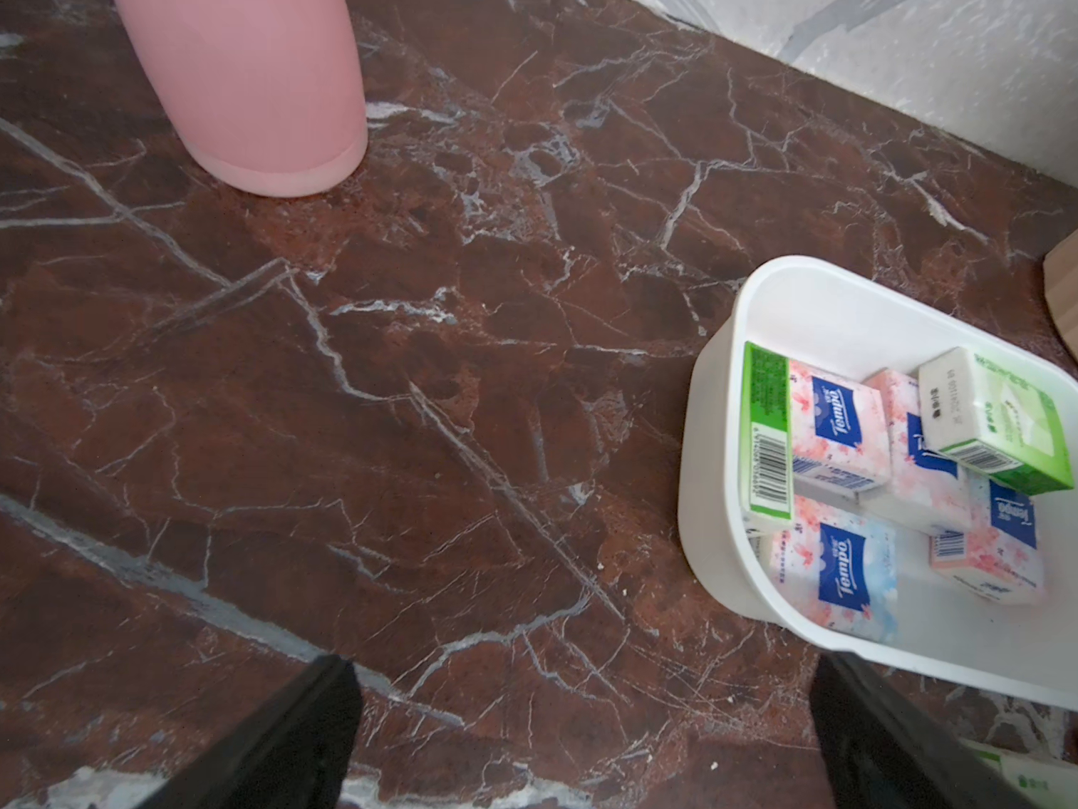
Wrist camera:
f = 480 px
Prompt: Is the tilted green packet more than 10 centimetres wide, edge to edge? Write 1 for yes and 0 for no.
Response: 0

